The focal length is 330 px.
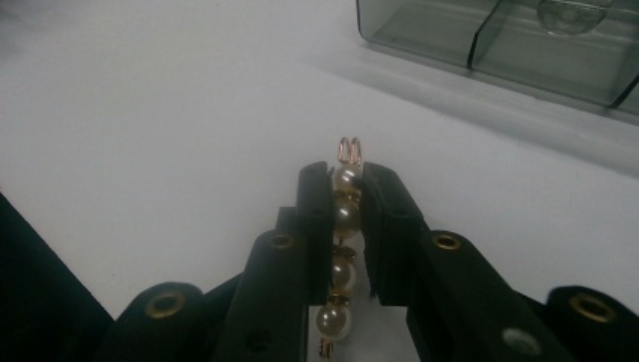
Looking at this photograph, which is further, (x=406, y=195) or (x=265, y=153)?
(x=265, y=153)

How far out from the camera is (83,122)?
18.7 cm

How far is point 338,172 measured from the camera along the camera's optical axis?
105mm

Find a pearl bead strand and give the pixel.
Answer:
[344, 227]

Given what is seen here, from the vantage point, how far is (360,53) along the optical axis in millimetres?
185

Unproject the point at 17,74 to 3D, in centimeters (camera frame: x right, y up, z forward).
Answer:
(-21.2, 7.4, 22.9)

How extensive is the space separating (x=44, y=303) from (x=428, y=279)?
0.15m

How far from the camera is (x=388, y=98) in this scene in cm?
16.2

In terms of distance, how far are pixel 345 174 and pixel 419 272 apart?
4.3 centimetres

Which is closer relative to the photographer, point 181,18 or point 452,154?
point 452,154

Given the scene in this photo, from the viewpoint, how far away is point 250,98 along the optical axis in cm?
17.5

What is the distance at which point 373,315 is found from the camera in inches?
4.06

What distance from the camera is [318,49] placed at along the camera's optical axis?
191mm

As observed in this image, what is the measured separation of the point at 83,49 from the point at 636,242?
0.32 meters

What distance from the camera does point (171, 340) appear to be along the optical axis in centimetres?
5.1

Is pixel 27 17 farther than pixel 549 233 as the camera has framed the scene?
Yes

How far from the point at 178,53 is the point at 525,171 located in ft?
0.68

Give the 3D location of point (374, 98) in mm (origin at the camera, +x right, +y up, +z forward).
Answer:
(28, 41, 163)
